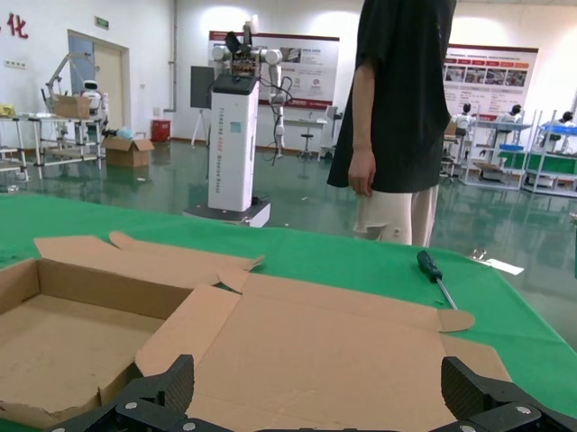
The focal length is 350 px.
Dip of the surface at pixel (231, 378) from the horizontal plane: 2°
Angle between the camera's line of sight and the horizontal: 18°
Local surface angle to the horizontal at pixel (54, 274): 83°
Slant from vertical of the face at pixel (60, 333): 87°
